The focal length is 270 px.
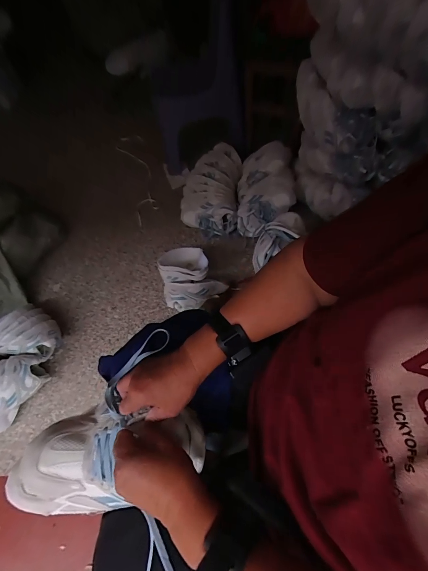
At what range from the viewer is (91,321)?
3.227 feet

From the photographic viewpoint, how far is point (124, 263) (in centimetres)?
109.9

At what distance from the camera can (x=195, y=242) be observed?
3.586 ft

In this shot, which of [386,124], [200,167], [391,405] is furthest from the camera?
[200,167]

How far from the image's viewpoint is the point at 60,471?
1.127ft

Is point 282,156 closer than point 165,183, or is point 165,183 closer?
point 282,156

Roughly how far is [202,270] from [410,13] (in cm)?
67.6

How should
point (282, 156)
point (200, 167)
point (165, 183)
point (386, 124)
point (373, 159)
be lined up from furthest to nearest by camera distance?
point (165, 183) > point (200, 167) > point (282, 156) > point (373, 159) > point (386, 124)

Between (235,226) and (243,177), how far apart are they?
190mm

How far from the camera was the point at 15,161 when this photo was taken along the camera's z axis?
135.3cm

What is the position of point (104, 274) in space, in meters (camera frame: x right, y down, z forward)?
(-0.444, -0.043, 1.082)

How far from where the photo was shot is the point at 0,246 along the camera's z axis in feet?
3.173

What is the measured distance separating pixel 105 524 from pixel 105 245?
1.003m

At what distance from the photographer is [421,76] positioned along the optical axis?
1.652ft

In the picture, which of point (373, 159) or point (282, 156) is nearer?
point (373, 159)

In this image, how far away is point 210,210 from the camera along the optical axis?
1.001 meters

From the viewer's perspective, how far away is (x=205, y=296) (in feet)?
2.838

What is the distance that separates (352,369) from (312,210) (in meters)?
0.842

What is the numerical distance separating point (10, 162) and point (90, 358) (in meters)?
1.156

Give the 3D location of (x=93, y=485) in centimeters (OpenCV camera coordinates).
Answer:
(-15.6, 25.8, 34.6)

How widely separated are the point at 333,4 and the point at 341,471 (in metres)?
0.727

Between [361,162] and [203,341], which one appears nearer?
[203,341]

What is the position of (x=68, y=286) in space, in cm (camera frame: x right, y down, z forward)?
(-58.6, 0.5, 108.0)
